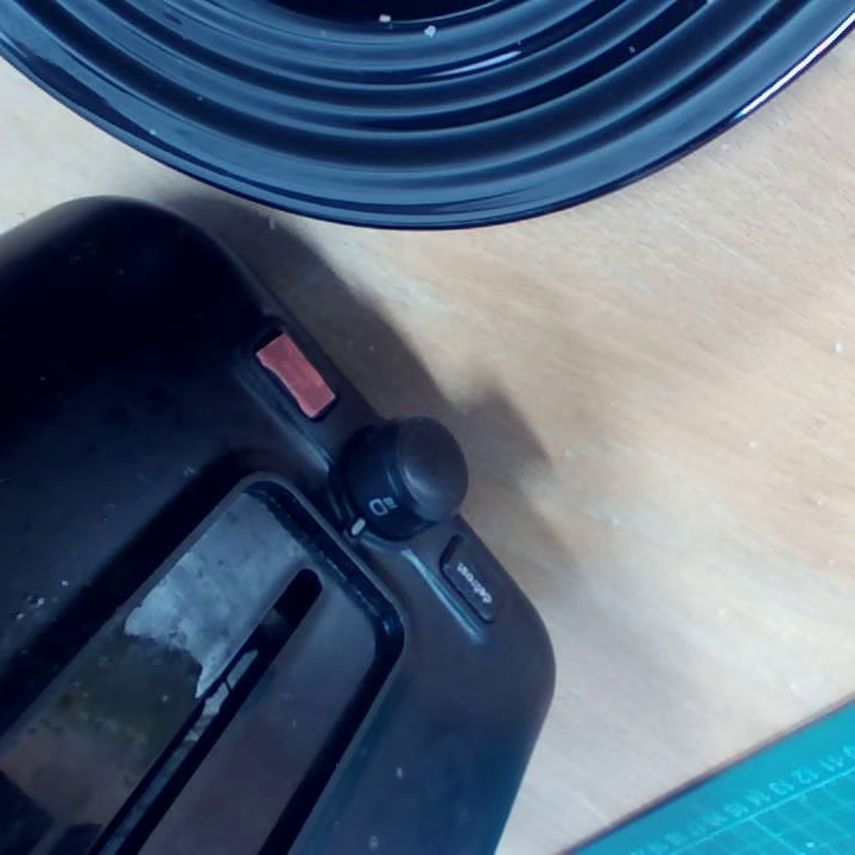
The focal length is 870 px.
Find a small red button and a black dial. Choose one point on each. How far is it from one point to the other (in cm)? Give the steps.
Small red button: pixel (283, 358), depth ≈ 24.3 cm
Black dial: pixel (398, 473), depth ≈ 24.1 cm
Difference in the image plane ≈ 4.5 cm
Depth difference = 24.3 - 24.1 = 0.2 cm
Total distance = √(difference in the image plane² + depth difference²) = √(4.5² + 0.2²) = 4.5 cm
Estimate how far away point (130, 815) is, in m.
0.176
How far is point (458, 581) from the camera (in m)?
0.269
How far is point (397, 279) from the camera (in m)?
0.280
